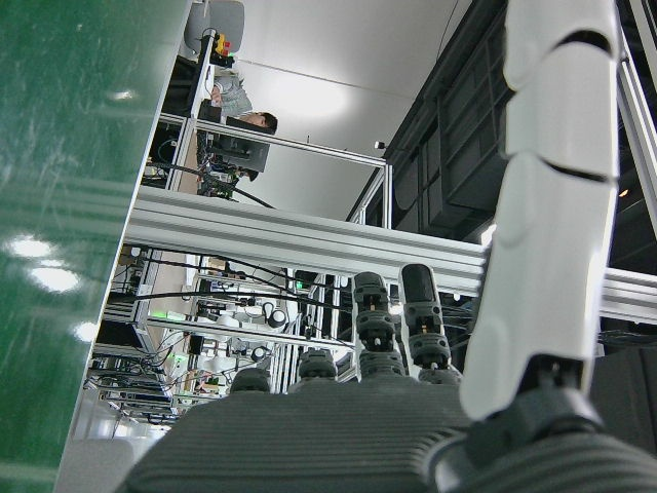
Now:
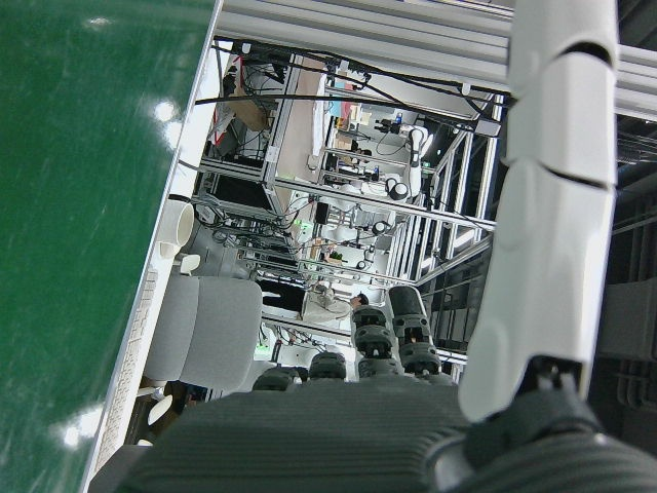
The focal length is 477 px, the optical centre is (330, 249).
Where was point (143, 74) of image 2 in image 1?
[54, 369]
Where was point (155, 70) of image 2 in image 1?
[64, 355]
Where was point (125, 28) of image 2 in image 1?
[43, 343]
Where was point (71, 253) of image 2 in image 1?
out of view
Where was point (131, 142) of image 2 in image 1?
[38, 439]
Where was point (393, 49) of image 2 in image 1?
[278, 253]
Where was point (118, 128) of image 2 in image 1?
[28, 438]
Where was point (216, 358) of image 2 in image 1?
out of view
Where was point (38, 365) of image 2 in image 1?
out of view
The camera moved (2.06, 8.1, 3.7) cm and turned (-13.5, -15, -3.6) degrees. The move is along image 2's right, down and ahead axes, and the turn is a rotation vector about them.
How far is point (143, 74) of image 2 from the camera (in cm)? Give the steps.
In image 1: (54, 369)
Lens distortion: small
Without the rotation = (54, 369) rotated by (13.5, 15, 3.6) degrees = (204, 236)
Shift in y = 236 - 74 = 162 px
Pixels from centre = 236 - 249 = -13 px
Depth = (focal length × move down - pixels from centre × move ahead) / shift = (477 × 8.1 - (-13) × 3.7) / 162 = (3863.7 - (-48.1)) / 162 = 3911.8 / 162 = 24.1 cm
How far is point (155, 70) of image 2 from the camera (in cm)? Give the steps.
In image 1: (64, 355)
Lens distortion: small
Without the rotation = (64, 355) rotated by (13.5, 15, 3.6) degrees = (211, 224)
Shift in y = 224 - 70 = 154 px
Pixels from centre = 224 - 249 = -25 px
Depth = (focal length × move down - pixels from centre × move ahead) / shift = (477 × 8.1 - (-25) × 3.7) / 154 = (3863.7 - (-92.5)) / 154 = 3956.2 / 154 = 25.7 cm
